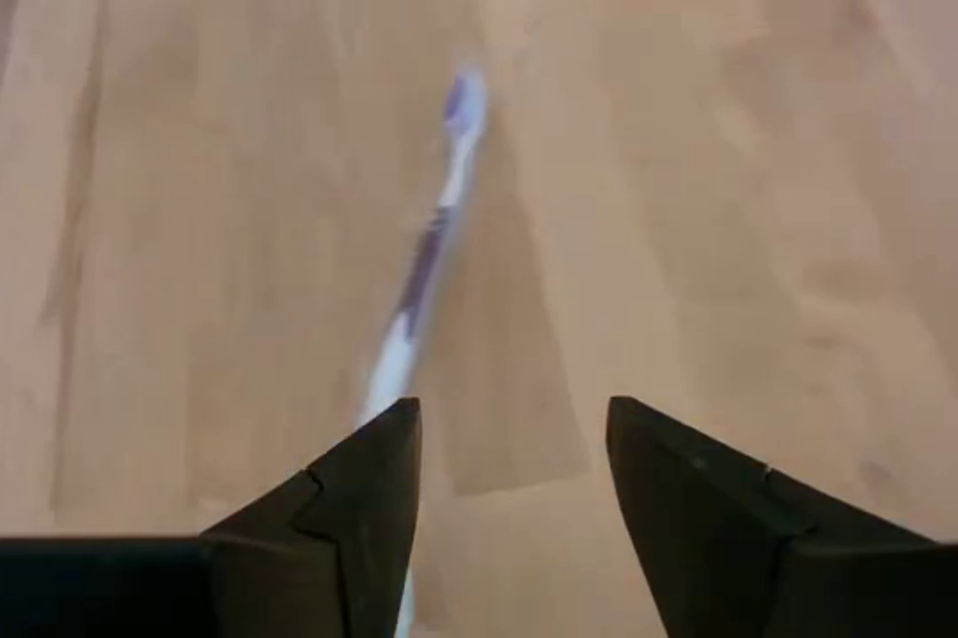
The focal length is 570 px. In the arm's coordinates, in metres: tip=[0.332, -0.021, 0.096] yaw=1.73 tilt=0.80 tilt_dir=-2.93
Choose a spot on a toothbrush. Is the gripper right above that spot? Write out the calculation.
Toothbrush: at (463, 117)
Spot straight below the gripper: (501, 493)
Gap right in the image: about -0.012 m
Gap up in the image: about 0.162 m
Image right, in the arm's axes = (cos(yaw), sin(yaw)) = (cos(1.73), sin(1.73)) = (-0.159, 0.987)
Image up, in the arm's axes = (-sin(yaw), cos(yaw)) = (-0.987, -0.159)
Move = gap right * image right + gap up * image up = -0.012 * (-0.159, 0.987) + 0.162 * (-0.987, -0.159) = (-0.158, -0.038) m
Target = tip + move = (0.332, -0.021) + (-0.158, -0.038) = (0.174, -0.059) m
Length of the move = sqrt((-0.158)^2 + (-0.038)^2) = 0.163 m
Lined up (within 0.02 m)? 0.163 >= 0.02, so no
